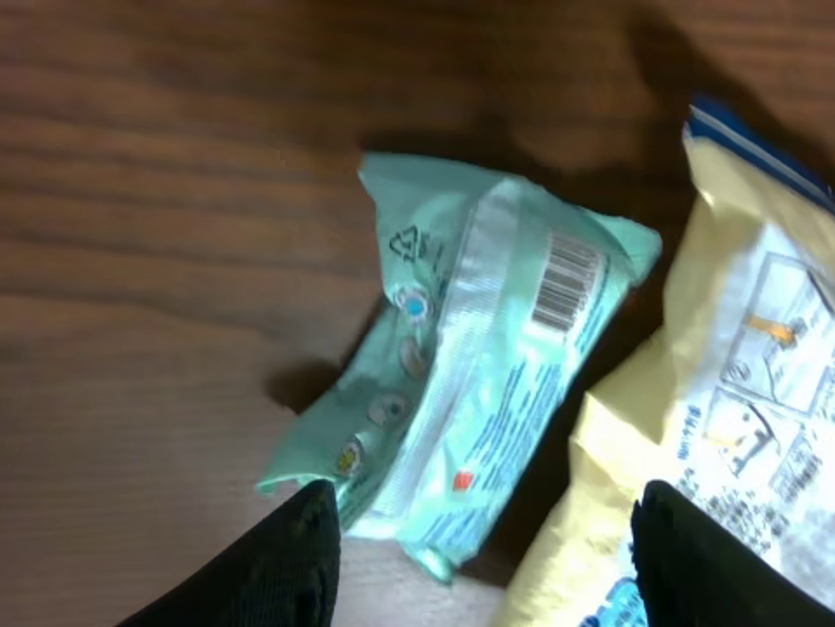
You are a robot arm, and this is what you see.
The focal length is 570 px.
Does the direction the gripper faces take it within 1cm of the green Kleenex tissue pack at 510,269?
no
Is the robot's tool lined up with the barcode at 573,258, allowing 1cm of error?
no
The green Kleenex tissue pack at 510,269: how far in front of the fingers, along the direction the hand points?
roughly 5.8cm
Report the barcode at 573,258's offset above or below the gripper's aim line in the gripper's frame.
up: 2.2cm
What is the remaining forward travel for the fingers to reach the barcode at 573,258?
roughly 6.3cm
